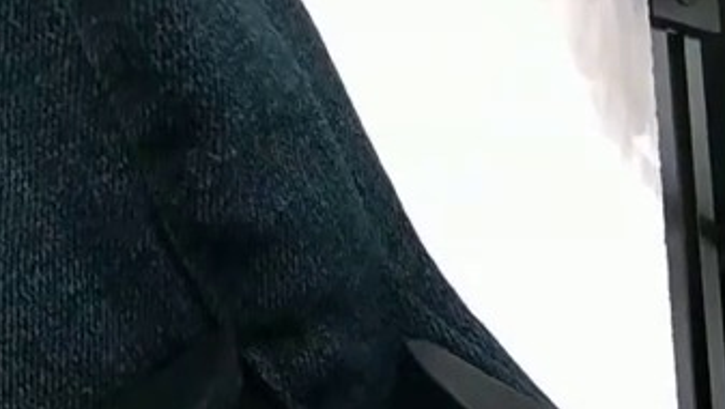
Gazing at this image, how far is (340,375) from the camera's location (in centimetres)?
10.5

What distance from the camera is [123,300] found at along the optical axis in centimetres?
9.6

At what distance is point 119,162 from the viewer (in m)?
0.10

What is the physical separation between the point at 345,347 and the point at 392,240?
19mm

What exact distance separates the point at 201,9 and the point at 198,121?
1.7 cm

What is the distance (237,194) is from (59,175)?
0.03 m

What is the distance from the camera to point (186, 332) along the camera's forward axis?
0.327 ft

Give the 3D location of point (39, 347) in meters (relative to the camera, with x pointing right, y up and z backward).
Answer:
(-0.044, -0.019, -0.088)

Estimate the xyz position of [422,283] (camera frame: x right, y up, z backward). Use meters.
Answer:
(0.009, -0.013, -0.114)

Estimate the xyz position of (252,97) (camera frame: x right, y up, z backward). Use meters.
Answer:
(-0.017, 0.016, -0.103)

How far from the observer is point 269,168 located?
0.10 meters

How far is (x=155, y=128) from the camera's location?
0.324 ft

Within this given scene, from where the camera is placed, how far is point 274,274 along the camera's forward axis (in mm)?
102

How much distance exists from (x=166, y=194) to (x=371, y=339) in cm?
3.9

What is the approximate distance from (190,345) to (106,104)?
38mm

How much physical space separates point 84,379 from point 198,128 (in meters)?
0.04

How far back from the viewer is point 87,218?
95 mm

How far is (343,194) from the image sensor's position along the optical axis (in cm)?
11.0
